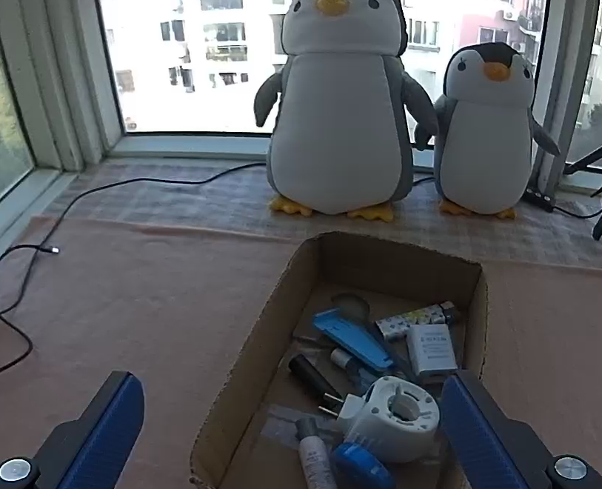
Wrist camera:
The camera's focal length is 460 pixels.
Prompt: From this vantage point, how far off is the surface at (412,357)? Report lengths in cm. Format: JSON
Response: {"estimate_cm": 36.0}

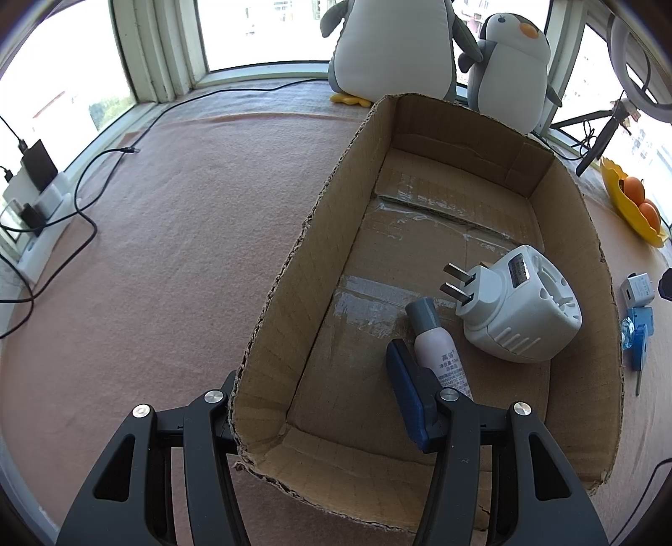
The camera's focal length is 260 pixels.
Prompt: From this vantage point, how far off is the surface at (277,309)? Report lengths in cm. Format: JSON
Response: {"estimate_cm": 8.3}

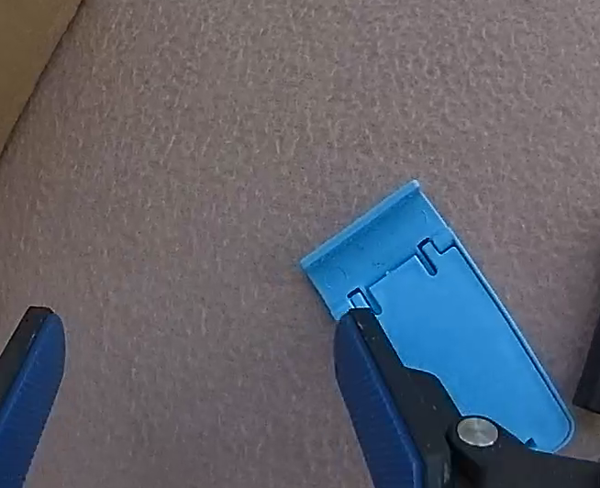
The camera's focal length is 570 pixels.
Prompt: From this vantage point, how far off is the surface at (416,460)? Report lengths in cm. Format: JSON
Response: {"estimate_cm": 7.7}

